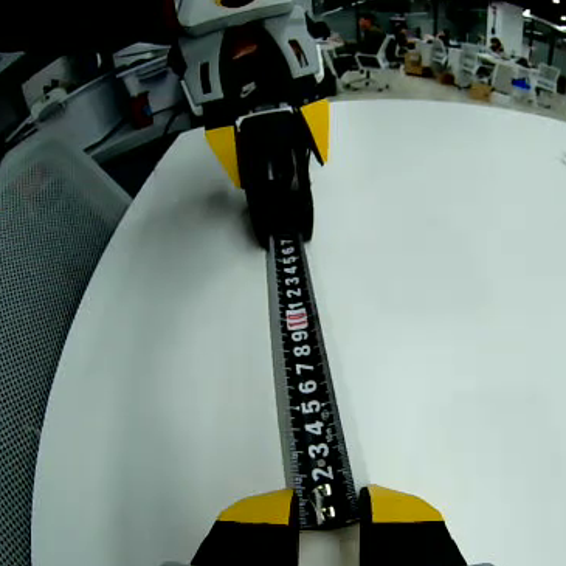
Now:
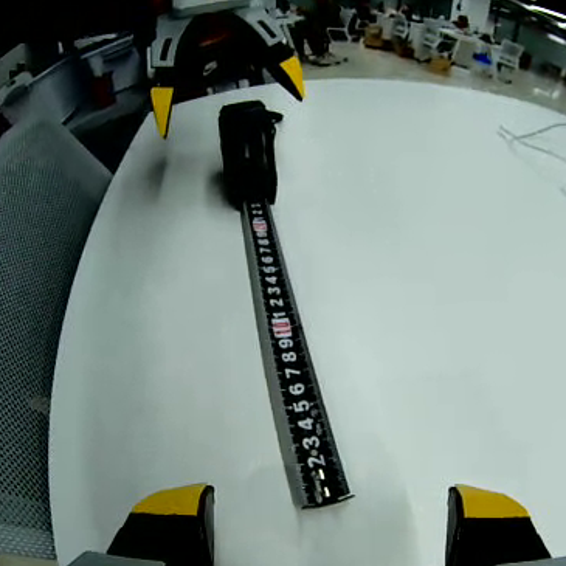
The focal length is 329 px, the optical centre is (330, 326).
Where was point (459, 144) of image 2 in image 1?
[522, 171]
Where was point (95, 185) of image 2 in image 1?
[111, 210]
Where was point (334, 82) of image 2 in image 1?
[374, 103]
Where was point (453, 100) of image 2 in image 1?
[504, 121]
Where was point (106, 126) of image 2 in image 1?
[140, 148]
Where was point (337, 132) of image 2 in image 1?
[384, 155]
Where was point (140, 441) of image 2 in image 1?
[125, 537]
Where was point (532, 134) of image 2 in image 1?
out of view
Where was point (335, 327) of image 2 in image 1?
[382, 419]
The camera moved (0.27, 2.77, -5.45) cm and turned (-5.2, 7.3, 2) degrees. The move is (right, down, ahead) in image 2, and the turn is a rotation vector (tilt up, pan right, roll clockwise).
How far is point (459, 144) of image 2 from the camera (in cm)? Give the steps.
In image 1: (522, 171)
Lens distortion: too large to triangulate
Depth by eye ≈ 35.4 cm
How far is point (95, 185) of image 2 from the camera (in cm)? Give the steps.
In image 1: (111, 210)
Lens distortion: too large to triangulate
Depth by eye ≈ 31.7 cm
